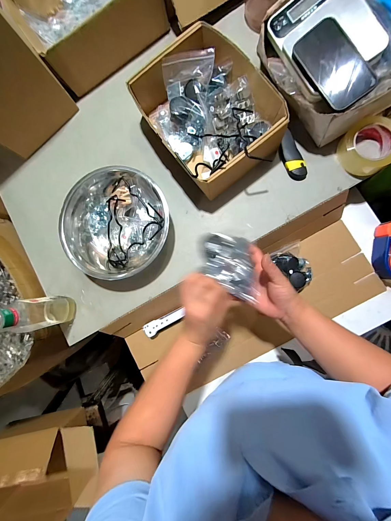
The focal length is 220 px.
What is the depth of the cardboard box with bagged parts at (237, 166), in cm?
51.1
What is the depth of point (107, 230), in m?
0.49
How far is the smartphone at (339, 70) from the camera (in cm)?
43.1
